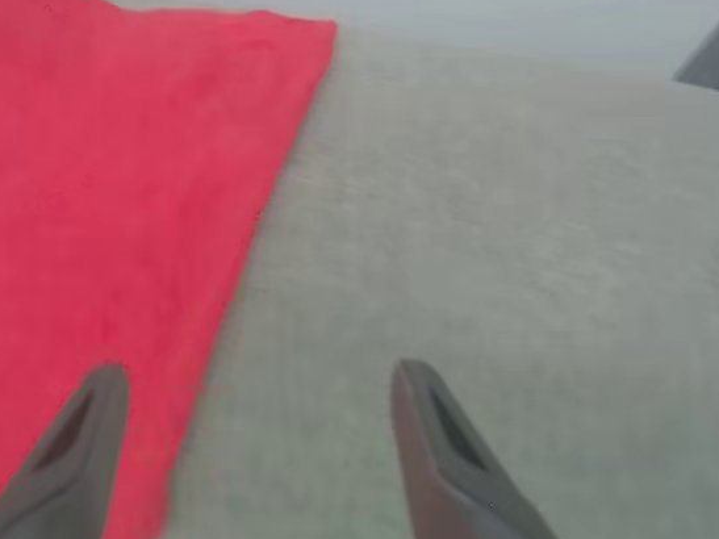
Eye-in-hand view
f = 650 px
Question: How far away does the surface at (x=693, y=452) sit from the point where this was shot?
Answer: 218 mm.

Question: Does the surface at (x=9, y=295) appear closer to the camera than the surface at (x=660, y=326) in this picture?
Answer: Yes.

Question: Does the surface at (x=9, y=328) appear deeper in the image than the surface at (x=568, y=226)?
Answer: No.

